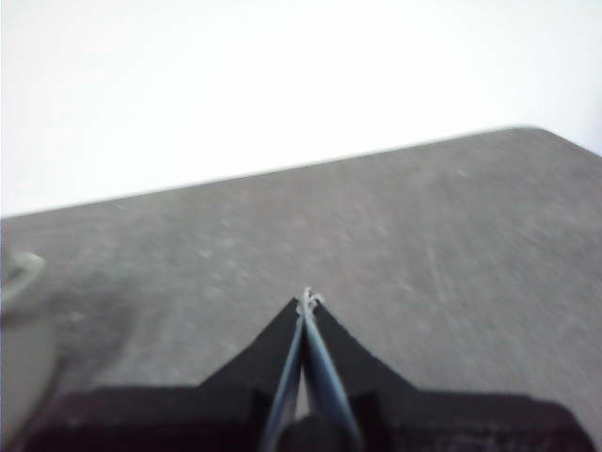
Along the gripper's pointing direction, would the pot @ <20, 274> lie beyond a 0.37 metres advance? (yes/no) no
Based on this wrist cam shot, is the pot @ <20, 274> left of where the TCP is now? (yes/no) yes
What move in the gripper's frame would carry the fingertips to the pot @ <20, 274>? left by 0.218 metres, down by 0.079 metres, forward by 0.172 metres
